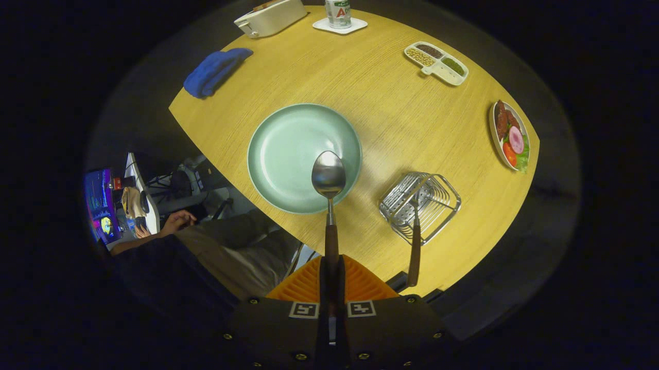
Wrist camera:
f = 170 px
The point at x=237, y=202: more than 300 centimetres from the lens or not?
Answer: Nope
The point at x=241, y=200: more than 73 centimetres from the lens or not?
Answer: Yep
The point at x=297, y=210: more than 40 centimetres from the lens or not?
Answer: Nope
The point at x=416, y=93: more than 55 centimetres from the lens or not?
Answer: Nope
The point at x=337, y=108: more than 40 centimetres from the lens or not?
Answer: Nope
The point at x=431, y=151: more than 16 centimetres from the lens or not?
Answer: Yep
